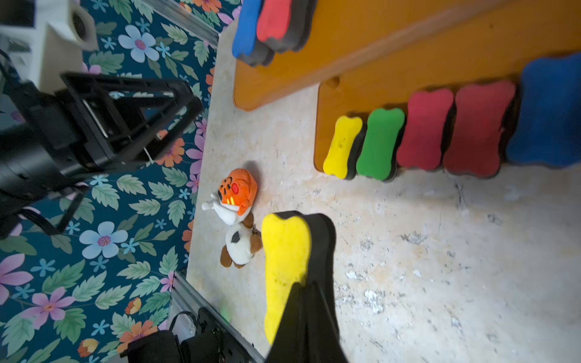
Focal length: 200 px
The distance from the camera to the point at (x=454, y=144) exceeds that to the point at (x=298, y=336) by 10.8 cm.
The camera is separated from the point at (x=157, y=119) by 17.8 cm.
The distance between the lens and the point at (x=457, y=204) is 18.8 cm.
